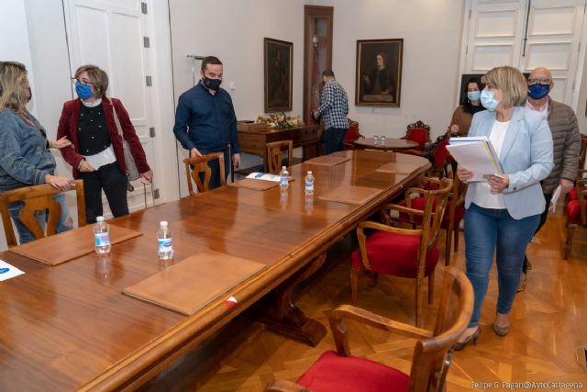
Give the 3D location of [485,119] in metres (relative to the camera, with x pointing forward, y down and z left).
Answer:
(2.21, -0.39, -0.99)

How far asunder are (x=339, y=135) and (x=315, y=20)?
2.73 m

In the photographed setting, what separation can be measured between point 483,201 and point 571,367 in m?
1.00

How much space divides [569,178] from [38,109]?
4142 millimetres

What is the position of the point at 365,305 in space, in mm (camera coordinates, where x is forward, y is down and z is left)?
(2896, 733, -484)

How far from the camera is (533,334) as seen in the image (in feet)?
8.35

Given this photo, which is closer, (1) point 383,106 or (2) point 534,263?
(2) point 534,263

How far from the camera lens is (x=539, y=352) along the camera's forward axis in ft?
7.79

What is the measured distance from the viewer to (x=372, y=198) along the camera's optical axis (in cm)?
259

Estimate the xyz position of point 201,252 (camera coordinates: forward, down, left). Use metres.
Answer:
(1.72, 0.23, 0.37)

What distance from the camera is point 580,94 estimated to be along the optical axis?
20.4 ft

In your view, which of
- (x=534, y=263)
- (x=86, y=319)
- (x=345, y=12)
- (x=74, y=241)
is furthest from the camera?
(x=345, y=12)

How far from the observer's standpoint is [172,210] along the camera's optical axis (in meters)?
2.32

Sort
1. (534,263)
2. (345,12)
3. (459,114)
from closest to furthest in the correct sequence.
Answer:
(534,263), (459,114), (345,12)

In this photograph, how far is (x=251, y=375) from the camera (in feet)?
7.14

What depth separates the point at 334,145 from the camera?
6203 mm

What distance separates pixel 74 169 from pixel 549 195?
10.9 feet

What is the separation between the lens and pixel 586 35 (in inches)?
240

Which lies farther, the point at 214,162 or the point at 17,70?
the point at 214,162

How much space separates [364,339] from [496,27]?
598 cm

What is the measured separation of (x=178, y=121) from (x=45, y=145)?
1339mm

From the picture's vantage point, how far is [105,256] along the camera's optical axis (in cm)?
170

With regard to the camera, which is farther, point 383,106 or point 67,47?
point 383,106
